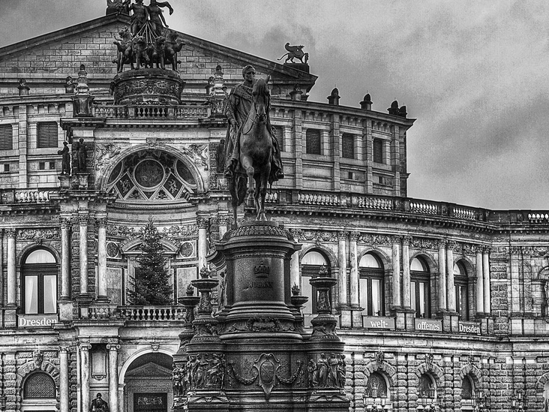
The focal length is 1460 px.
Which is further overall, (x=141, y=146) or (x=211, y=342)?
(x=141, y=146)

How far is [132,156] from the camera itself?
74.8 meters

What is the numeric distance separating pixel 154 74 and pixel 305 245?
12.4 m

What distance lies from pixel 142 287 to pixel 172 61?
13113 millimetres

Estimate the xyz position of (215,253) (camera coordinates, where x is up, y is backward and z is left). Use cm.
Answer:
(-119, -3679, 148)

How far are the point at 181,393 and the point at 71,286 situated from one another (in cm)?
3850

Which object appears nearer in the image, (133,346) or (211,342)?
(211,342)

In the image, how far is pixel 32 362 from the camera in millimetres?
74412

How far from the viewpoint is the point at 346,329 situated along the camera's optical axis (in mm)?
76875

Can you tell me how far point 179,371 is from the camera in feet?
118

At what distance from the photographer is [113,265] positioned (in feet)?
244

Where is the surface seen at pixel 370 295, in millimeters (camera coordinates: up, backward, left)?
(-4835, -79644, -5184)

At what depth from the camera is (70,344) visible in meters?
72.1

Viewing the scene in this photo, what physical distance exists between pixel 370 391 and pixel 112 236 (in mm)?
15988

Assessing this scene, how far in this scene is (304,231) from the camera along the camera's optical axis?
7721 centimetres

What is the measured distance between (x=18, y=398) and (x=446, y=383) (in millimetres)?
23199

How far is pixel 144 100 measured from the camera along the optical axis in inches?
3043

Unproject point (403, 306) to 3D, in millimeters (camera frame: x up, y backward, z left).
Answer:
(-5420, -79414, -6888)

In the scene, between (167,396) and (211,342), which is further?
(167,396)

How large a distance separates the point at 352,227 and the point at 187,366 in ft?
147

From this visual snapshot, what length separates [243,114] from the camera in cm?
3726
